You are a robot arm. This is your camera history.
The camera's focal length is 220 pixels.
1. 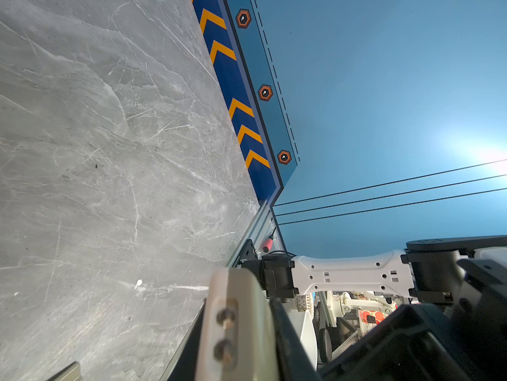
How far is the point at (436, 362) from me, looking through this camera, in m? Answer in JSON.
{"result_m": 0.104}
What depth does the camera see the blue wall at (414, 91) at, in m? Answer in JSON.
{"result_m": 0.576}
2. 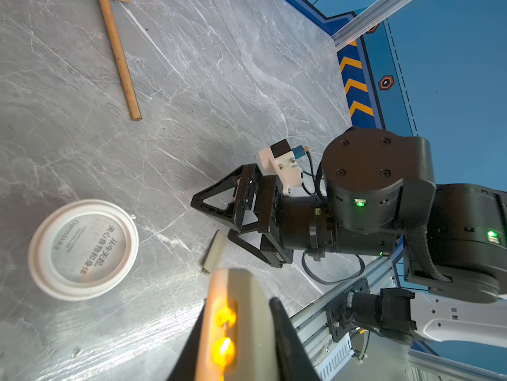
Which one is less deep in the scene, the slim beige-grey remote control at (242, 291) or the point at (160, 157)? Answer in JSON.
{"result": "slim beige-grey remote control at (242, 291)"}
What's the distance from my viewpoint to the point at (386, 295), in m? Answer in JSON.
{"result_m": 0.469}
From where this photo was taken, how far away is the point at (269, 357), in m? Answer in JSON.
{"result_m": 0.062}
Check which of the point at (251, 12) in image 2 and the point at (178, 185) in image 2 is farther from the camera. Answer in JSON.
{"result": "point at (251, 12) in image 2"}
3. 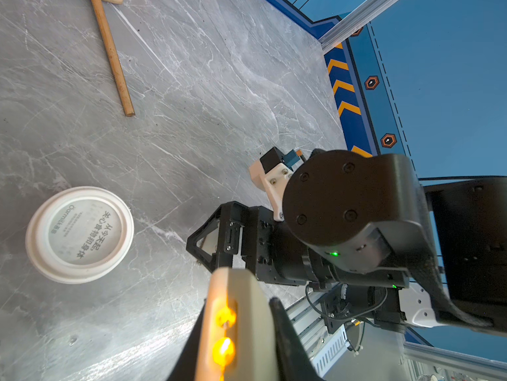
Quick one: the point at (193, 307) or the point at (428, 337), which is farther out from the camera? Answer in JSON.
{"result": "point at (428, 337)"}
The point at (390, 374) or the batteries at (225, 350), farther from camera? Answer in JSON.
{"result": "point at (390, 374)"}
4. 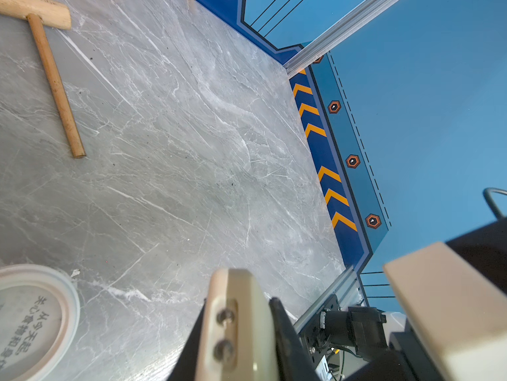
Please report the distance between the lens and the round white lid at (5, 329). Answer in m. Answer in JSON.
{"result_m": 0.132}
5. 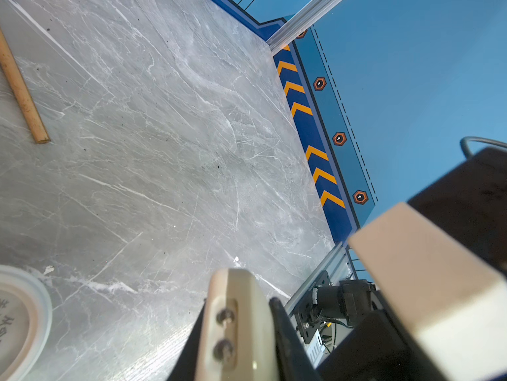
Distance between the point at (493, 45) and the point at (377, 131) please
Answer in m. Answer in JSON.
{"result_m": 0.291}
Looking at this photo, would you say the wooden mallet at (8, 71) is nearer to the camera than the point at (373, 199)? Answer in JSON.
{"result": true}
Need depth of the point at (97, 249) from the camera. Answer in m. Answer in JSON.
{"result_m": 0.228}
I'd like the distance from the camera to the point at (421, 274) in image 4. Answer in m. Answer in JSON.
{"result_m": 0.071}
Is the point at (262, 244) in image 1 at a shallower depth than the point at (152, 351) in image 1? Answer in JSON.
{"result": false}
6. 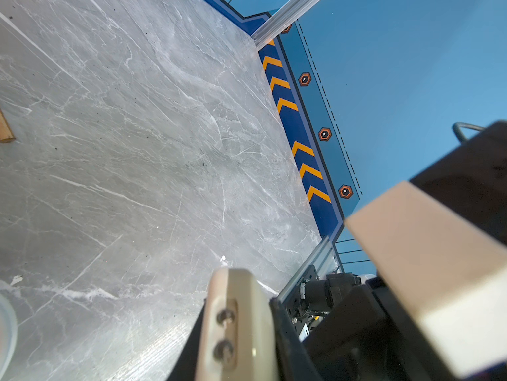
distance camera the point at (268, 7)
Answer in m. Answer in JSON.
{"result_m": 0.737}
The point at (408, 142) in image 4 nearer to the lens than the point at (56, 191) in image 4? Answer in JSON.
{"result": false}
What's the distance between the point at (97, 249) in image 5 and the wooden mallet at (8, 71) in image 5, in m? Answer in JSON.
{"result_m": 0.180}
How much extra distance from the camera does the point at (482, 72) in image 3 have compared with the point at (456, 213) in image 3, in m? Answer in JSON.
{"result_m": 0.441}
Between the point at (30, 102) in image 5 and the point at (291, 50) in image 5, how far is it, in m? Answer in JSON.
{"result_m": 0.832}
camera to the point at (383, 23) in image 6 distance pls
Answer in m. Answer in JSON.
{"result_m": 0.656}
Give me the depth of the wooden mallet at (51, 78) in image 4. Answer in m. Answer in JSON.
{"result_m": 0.229}
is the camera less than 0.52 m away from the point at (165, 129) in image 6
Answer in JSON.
{"result": true}
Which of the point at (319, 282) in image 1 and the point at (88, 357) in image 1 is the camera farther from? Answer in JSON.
{"result": "point at (319, 282) in image 1"}
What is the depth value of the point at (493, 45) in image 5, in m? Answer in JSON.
{"result_m": 0.561}
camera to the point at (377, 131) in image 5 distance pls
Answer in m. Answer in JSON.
{"result_m": 0.716}
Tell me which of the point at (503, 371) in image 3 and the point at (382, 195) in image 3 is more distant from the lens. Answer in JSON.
{"result": "point at (503, 371) in image 3"}
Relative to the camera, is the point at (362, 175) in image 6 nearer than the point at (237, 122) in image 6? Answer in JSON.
{"result": false}
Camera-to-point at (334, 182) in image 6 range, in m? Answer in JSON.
{"result_m": 0.790}
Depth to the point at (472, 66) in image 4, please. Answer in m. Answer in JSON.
{"result_m": 0.605}
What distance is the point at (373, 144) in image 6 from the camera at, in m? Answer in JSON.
{"result_m": 0.714}
